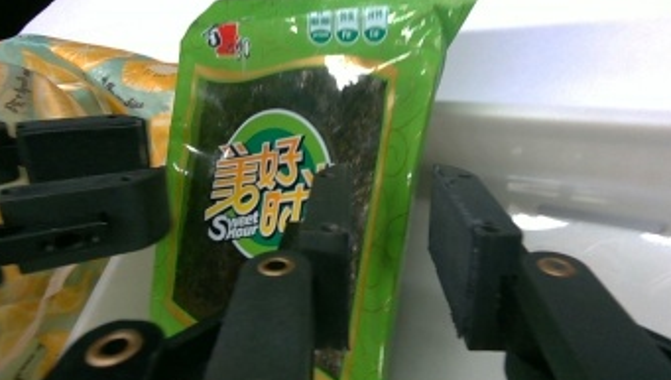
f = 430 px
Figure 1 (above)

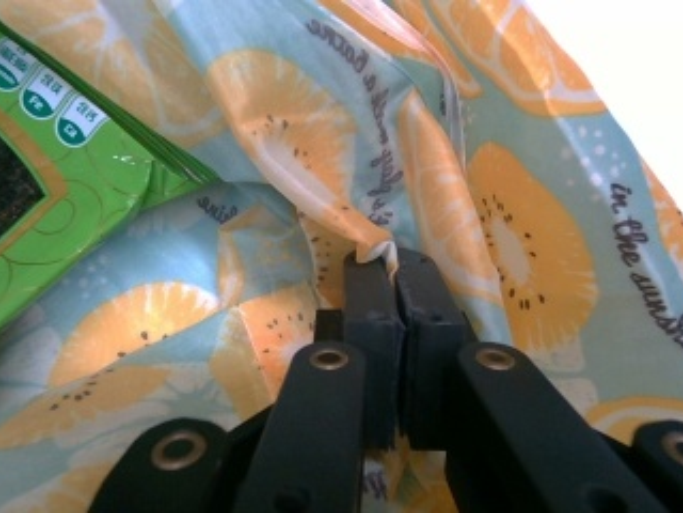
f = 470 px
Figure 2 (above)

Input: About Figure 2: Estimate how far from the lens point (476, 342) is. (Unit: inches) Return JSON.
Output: {"answer_in": 2.8}
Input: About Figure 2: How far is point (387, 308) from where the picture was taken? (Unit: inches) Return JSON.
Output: {"answer_in": 2.9}
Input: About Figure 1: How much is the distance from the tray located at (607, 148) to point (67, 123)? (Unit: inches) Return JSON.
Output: {"answer_in": 6.8}
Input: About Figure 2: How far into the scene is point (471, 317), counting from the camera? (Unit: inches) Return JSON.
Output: {"answer_in": 3.4}
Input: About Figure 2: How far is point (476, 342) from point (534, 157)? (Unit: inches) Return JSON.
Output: {"answer_in": 1.5}
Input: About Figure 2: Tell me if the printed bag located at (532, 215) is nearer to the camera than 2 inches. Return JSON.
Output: {"answer": false}
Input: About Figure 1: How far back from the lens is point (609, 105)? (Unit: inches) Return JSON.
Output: {"answer_in": 5.4}
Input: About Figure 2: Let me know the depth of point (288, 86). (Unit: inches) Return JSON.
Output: {"answer_in": 3.3}
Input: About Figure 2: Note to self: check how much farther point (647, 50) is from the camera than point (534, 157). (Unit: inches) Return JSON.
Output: {"answer_in": 2.3}
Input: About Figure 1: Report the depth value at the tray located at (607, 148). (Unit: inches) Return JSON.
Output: {"answer_in": 4.4}
